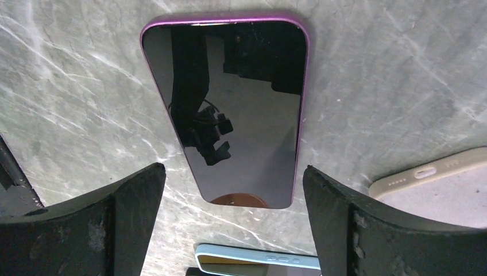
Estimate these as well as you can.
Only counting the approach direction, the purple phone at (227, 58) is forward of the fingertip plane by 1.3 centimeters.
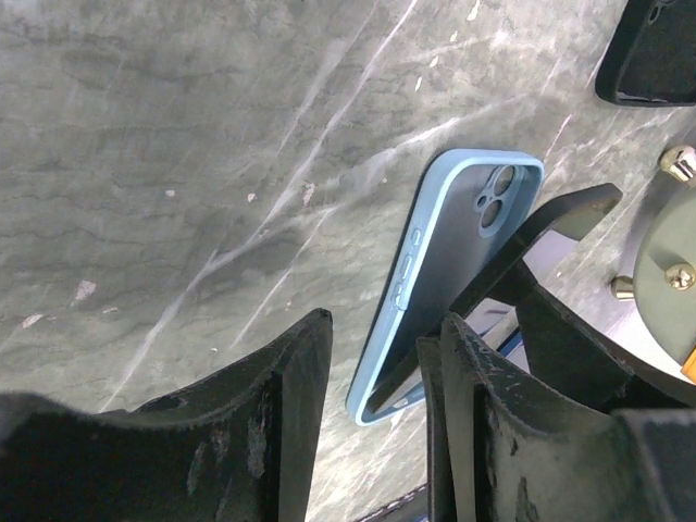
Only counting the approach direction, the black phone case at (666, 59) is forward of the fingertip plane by 17.9 centimeters.
